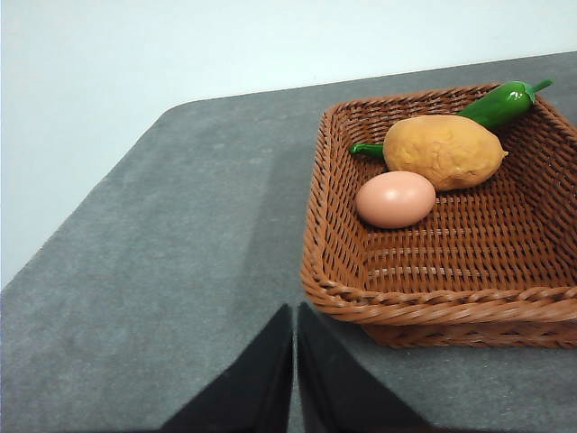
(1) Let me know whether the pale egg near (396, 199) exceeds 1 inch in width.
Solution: Yes.
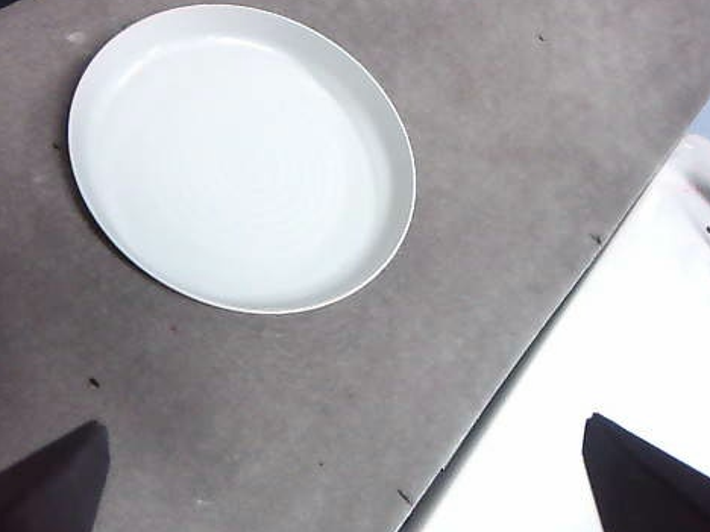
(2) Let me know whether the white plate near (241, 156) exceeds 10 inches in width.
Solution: No.
